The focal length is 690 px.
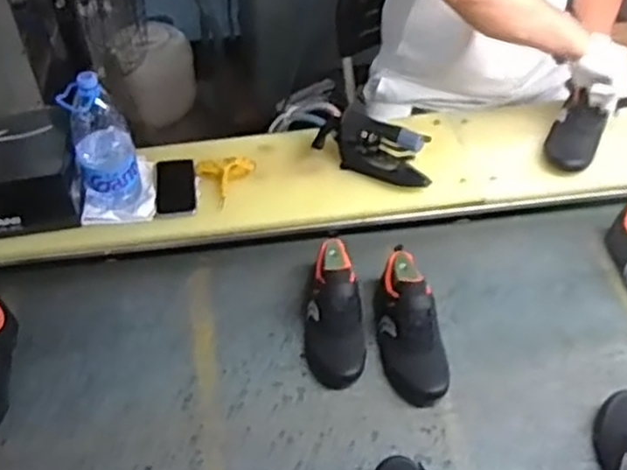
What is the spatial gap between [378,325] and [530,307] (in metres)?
0.254

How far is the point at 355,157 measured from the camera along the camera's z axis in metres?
1.334

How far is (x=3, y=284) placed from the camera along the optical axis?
1.173 metres

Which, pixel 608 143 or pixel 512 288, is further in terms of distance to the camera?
pixel 608 143

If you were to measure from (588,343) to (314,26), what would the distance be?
159.1 cm

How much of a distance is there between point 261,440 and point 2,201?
2.077 feet

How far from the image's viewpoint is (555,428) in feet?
3.307

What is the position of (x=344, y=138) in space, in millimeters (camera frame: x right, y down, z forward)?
(51, -166, 1329)

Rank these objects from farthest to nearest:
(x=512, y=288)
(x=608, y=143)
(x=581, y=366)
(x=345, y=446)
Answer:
1. (x=608, y=143)
2. (x=512, y=288)
3. (x=581, y=366)
4. (x=345, y=446)

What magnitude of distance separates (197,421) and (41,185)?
51.6 cm

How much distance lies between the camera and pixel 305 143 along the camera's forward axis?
1.381m

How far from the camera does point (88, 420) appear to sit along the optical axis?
99.6 cm

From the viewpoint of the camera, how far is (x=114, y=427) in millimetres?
994

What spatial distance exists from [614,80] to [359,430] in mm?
760

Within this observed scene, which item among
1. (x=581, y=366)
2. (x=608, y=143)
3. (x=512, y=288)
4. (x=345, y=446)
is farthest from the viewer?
(x=608, y=143)

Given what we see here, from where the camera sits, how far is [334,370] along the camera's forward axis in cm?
105.7

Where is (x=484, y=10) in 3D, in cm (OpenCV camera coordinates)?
(26.4, -34.5, 121.3)

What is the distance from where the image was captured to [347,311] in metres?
1.087

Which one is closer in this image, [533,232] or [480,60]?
[533,232]

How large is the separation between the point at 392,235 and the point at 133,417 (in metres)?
0.573

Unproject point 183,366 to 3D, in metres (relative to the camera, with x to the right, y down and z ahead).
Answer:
(-0.213, 0.214, 1.080)

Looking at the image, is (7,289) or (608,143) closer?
(7,289)

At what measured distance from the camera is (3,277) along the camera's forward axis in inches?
46.80
